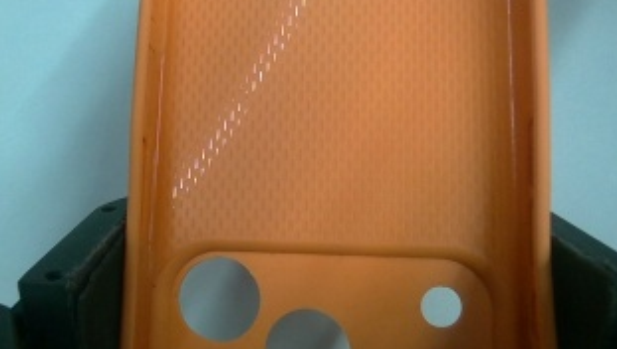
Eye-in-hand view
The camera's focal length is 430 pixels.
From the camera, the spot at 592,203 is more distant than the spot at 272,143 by 78 millimetres.
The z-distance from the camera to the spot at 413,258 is 83 millimetres.
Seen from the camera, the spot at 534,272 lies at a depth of 79 millimetres.
